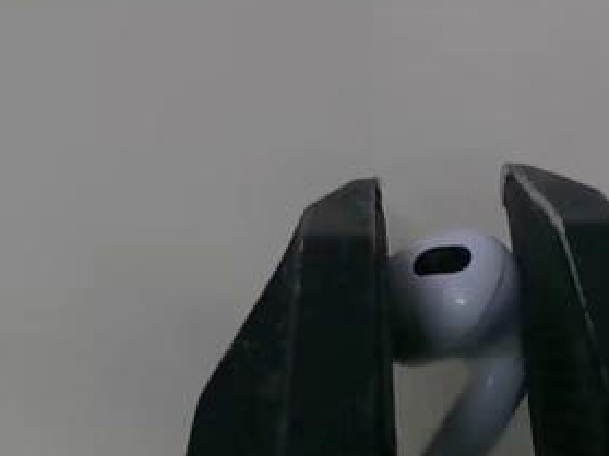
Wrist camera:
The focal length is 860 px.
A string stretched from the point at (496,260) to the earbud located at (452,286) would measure 5 mm.
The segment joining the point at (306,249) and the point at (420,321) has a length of 16 mm.
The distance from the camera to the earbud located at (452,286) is 87 mm.
